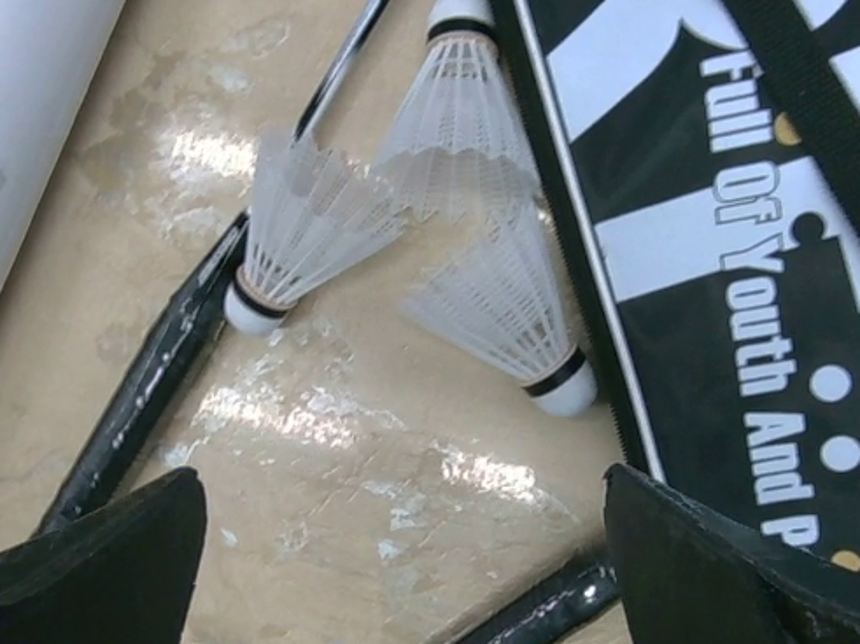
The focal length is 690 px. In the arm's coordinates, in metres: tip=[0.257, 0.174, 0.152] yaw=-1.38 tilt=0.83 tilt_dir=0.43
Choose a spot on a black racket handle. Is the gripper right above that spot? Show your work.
Black racket handle: pixel (577, 594)
Where the gripper would land: (492, 415)
Error right in the picture ≈ 0.036 m
Error up in the picture ≈ -0.066 m
Picture right, in the arm's axes = (cos(yaw), sin(yaw)) = (cos(-1.38), sin(-1.38)) = (0.190, -0.982)
Picture up, in the arm's axes = (-sin(yaw), cos(yaw)) = (0.982, 0.190)
Move = error right × picture right + error up × picture up = 0.036 × (0.190, -0.982) + (-0.066) × (0.982, 0.190) = (-0.058, -0.048) m
Target = tip + move = (0.257, 0.174) + (-0.058, -0.048) = (0.199, 0.126) m
Length of the move = √((-0.058)² + (-0.048)²) = 0.075 m
Lined up (within 0.02 m)? 0.075 ≥ 0.02, so no
